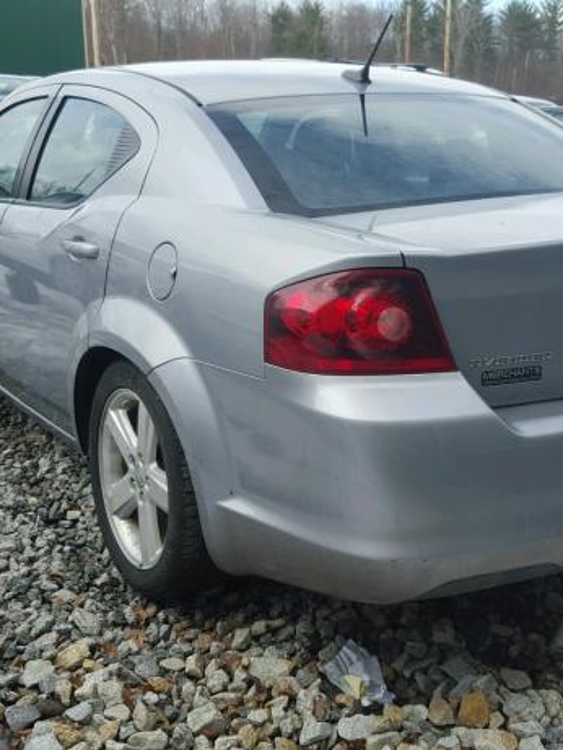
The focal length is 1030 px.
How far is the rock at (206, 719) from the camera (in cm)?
248.6
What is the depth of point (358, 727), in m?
2.451
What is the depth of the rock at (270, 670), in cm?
268.8
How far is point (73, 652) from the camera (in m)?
2.769
